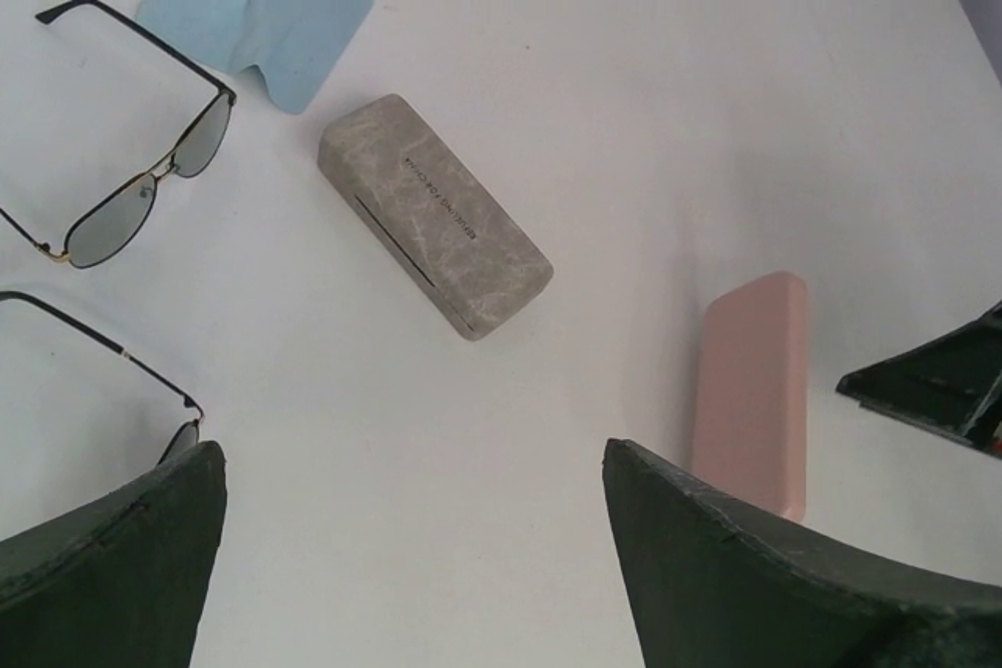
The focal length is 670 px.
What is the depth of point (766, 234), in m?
0.52
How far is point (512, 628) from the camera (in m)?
0.37
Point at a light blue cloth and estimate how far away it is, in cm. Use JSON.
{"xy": [288, 38], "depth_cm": 46.1}
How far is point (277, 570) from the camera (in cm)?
34.7
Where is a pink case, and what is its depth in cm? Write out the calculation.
Location: (750, 408)
Opposite edges: (697, 395), (804, 397)
Size in the image = √((804 - 697)² + (397 - 395)²) = 107 px
True size ≈ 6.5 cm
Depth = focal length · true size / size in the image = 670 · 6.5 / 107 = 40.7 cm
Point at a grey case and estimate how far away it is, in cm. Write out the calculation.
Location: (470, 257)
Opposite edges: (348, 116), (515, 310)
Size in the image = √((515 - 348)² + (310 - 116)²) = 256 px
True size ≈ 15.8 cm
Depth = focal length · true size / size in the image = 670 · 15.8 / 256 = 41.4 cm
